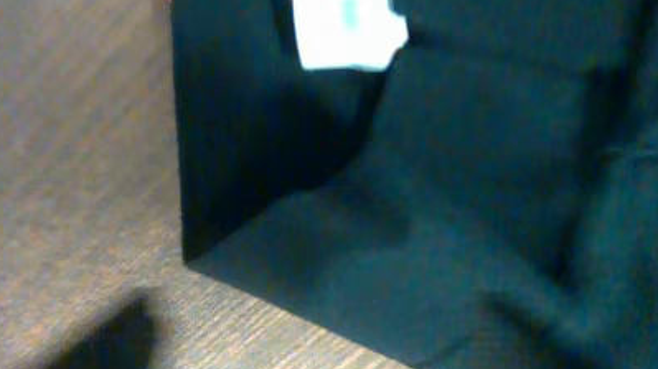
### Does the small white tag located at (345, 23) lie closer than 40 millimeters to the tips of the claw?
(A) No (B) Yes
(A) No

